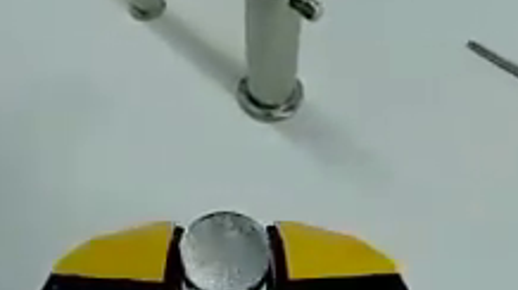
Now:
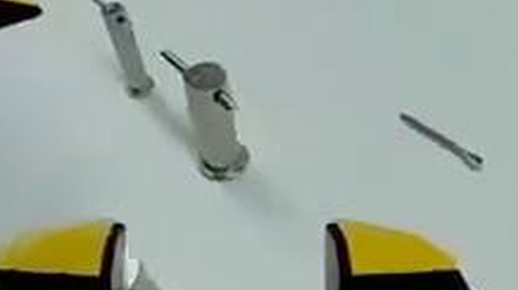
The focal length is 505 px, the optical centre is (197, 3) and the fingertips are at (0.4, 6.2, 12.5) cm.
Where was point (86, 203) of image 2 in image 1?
[89, 148]
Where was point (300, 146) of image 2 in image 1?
[360, 77]
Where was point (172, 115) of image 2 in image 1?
[199, 39]
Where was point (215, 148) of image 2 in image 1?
[266, 79]
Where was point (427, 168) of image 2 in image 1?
[500, 102]
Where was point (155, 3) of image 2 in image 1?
out of view
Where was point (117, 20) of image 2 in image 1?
out of view
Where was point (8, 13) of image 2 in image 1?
out of view
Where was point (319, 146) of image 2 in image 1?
[382, 77]
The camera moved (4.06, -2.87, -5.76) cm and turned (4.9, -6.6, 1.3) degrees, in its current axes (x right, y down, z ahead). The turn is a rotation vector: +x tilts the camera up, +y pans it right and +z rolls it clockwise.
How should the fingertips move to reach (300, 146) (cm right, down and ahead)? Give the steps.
Match in image 1: (360, 77)
Lens distortion: small
Corrected for the turn = (360, 77) rotated by (-4.9, 6.6, -1.3) degrees = (433, 122)
Parallax in x = 433 - 300 = 133 px
Pixels from centre = 433 - 197 = 236 px
Depth = (focal length · move right - pixels from centre · move ahead) / parallax = (505 · 4.06 - 236 · (-5.76)) / 133 = (2050.3 - (-1359.36)) / 133 = 3409.66 / 133 = 25.6 cm
Right of the camera ≈ 5.5 cm
Down from the camera ≈ 7.5 cm
Offset = (right, down, depth) - fingertips = (5.5, 7.5, 25.6) - (0.4, 6.2, 12.5) = (5.1, 1.3, 13.1) cm
Between the fingers? no
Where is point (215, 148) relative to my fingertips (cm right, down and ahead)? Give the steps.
Match in image 1: (266, 79)
Lens distortion: small
Corrected for the turn = (266, 79) rotated by (-4.9, 6.6, -1.3) degrees = (331, 124)
Parallax in x = 331 - 215 = 116 px
Pixels from centre = 331 - 197 = 134 px
Depth = (focal length · move right - pixels from centre · move ahead) / parallax = (505 · 4.06 - 134 · (-5.76)) / 116 = (2050.3 - (-771.84)) / 116 = 2822.14 / 116 = 24.3 cm
Right of the camera ≈ 0.9 cm
Down from the camera ≈ 7.2 cm
Offset = (right, down, depth) - fingertips = (0.9, 7.2, 24.3) - (0.4, 6.2, 12.5) = (0.5, 1.0, 11.8) cm
Between the fingers? no
